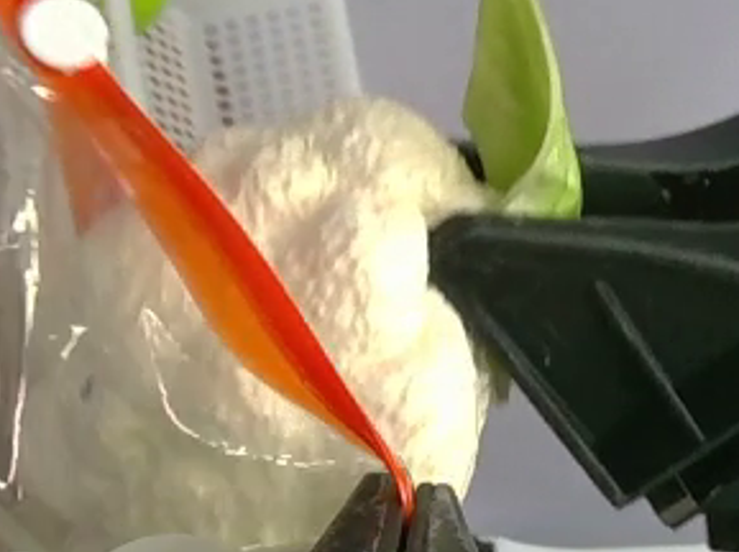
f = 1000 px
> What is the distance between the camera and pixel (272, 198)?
about 17.1 cm
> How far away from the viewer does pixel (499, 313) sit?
about 18.8 cm
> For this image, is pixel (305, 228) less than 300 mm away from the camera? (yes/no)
yes
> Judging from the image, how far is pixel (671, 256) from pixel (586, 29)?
about 54.7 cm
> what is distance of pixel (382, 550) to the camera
about 10.8 cm
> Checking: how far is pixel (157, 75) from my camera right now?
about 63.2 cm
